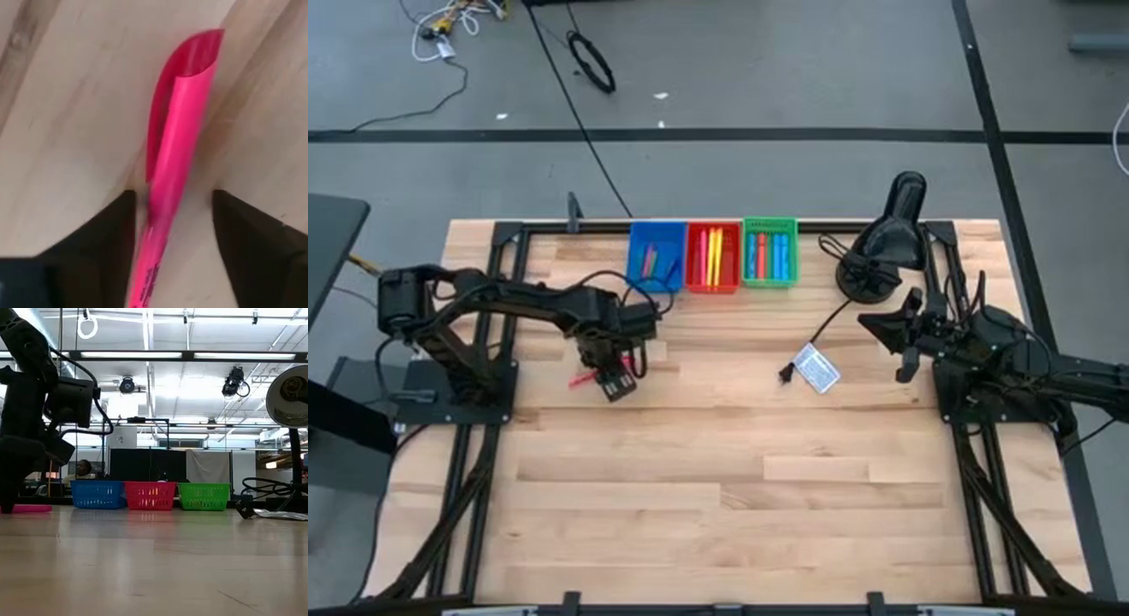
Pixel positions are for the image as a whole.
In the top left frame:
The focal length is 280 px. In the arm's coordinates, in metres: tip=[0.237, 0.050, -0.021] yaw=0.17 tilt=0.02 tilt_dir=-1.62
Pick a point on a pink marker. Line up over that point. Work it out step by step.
Pink marker: at (174, 162)
Going straight down, the gripper lands at: (176, 205)
Offset right in the picture ~ -0.001 m
Offset up in the picture ~ 0.022 m
Picture right, in the arm's axes = (cos(yaw), sin(yaw)) = (cos(0.17), sin(0.17)) = (0.986, 0.169)
Picture up, in the arm's axes = (-sin(yaw), cos(yaw)) = (-0.169, 0.986)
Move = offset right * picture right + offset up * picture up = -0.001 * (0.986, 0.169) + 0.022 * (-0.169, 0.986) = (-0.005, 0.022) m
Target = tip + move = (0.237, 0.050) + (-0.005, 0.022) = (0.232, 0.072) m
Distance to move = sqrt((-0.005)**2 + 0.022**2) = 0.023 m
Lined up to begin with (within 0.02 m)? 0.023 >= 0.02, so no
